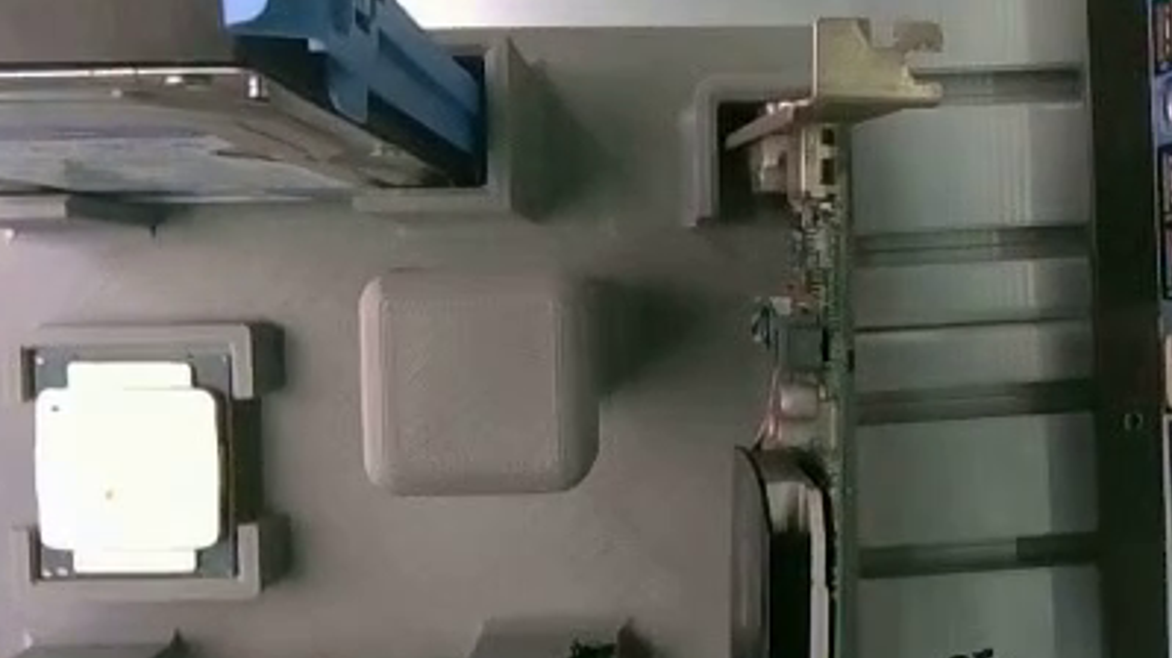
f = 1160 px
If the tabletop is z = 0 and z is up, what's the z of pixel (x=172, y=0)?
Its height is 158 mm.
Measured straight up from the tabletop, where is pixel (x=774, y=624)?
It's 82 mm up.
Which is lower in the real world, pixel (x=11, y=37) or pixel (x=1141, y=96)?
It's pixel (x=1141, y=96).
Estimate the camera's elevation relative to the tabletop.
The camera is at 294 mm.
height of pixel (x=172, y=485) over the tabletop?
It's 24 mm up.
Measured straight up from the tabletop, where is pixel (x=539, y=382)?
Its height is 148 mm.
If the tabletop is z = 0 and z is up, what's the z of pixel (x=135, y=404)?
It's 23 mm up.
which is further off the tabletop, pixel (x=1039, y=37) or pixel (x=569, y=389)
Pixel (x=569, y=389) is higher.
